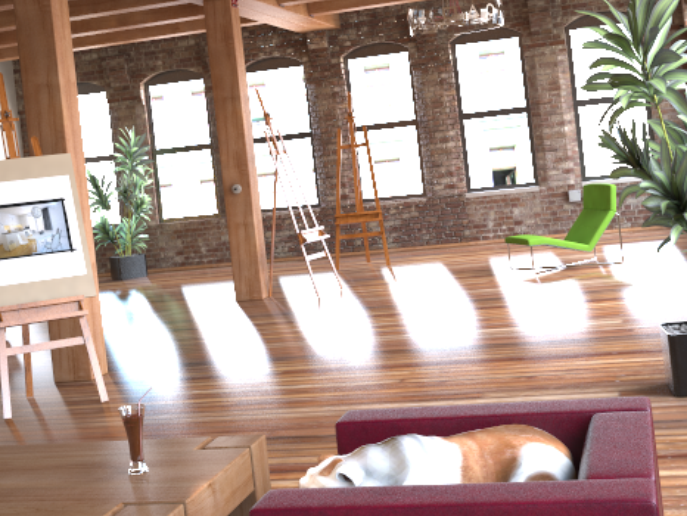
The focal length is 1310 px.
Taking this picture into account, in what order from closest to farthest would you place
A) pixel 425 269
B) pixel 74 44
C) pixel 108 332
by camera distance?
pixel 108 332 < pixel 425 269 < pixel 74 44

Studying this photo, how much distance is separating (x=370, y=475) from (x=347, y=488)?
0.28 meters

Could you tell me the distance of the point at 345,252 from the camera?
709 inches

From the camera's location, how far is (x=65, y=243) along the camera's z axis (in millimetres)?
8165

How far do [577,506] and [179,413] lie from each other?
490 centimetres

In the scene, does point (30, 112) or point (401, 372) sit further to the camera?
point (30, 112)

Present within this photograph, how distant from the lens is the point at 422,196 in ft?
58.5

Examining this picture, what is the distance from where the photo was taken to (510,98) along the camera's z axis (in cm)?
1751

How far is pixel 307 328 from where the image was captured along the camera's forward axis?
10676mm

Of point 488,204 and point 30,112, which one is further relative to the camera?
point 488,204

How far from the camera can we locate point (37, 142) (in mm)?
8267

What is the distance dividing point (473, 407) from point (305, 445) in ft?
8.51

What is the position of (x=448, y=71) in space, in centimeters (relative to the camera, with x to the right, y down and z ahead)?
(140, -249, 1752)

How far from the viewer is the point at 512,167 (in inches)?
692

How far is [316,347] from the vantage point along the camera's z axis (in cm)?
955

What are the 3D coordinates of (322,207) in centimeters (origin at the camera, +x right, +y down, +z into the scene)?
(-30, -70, 1808)

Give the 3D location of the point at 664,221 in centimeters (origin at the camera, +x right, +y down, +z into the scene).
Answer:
(157, -19, 662)

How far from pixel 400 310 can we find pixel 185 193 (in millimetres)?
7936

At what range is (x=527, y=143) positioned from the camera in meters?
17.5

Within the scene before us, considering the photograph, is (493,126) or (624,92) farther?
(493,126)

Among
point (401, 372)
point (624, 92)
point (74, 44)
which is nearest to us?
point (624, 92)

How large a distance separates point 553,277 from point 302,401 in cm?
562

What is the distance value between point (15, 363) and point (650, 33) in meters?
5.95
